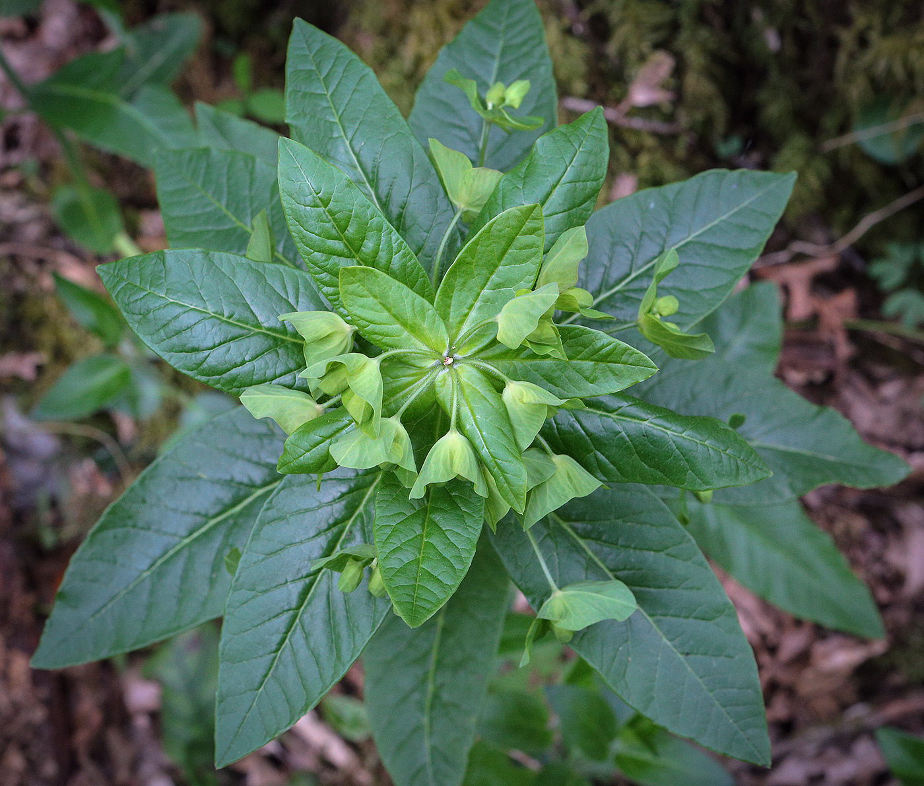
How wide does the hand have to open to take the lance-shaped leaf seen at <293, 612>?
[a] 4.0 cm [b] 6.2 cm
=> [a]
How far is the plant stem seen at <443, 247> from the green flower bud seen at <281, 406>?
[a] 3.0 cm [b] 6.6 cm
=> [b]
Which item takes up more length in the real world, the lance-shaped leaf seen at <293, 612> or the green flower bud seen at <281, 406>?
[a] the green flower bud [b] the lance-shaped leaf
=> [b]
